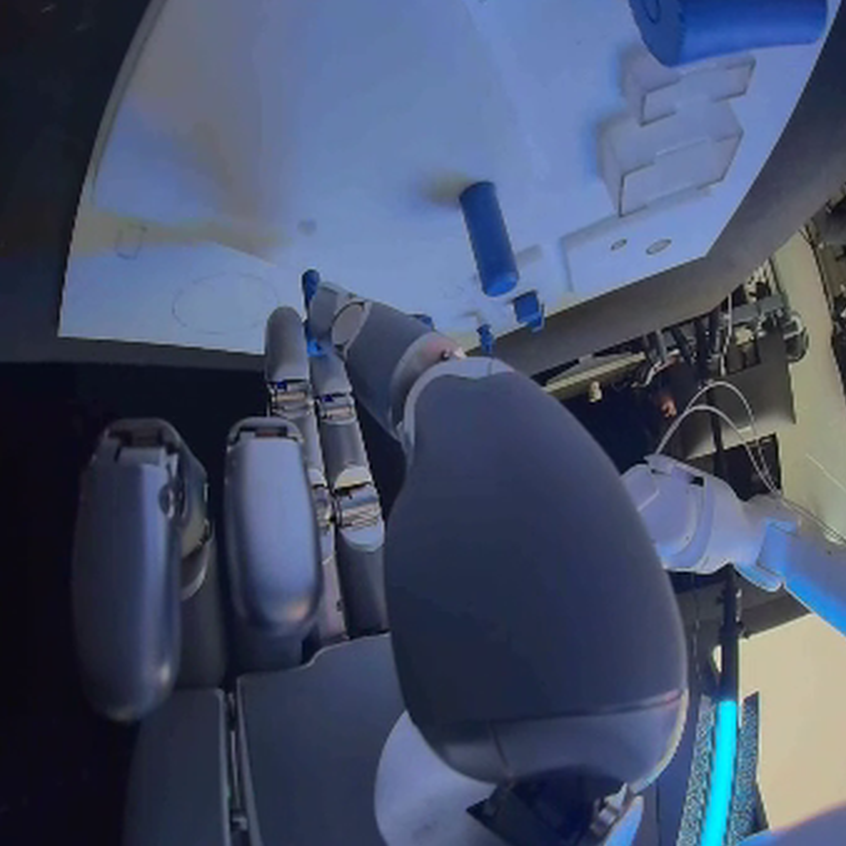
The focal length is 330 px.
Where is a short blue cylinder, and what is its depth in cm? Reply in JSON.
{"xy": [480, 210], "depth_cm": 12.7}
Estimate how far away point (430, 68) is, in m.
0.09
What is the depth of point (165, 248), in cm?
12.0
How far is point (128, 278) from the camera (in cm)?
12.4
